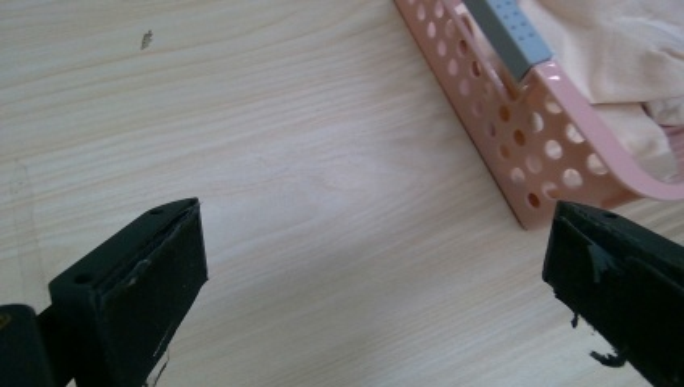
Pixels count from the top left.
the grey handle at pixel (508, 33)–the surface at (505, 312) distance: 0.136 metres
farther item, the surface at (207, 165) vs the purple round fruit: Can't see any purple round fruit
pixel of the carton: Not in frame
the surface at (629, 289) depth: 0.066 metres
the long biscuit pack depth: Long biscuit pack not visible
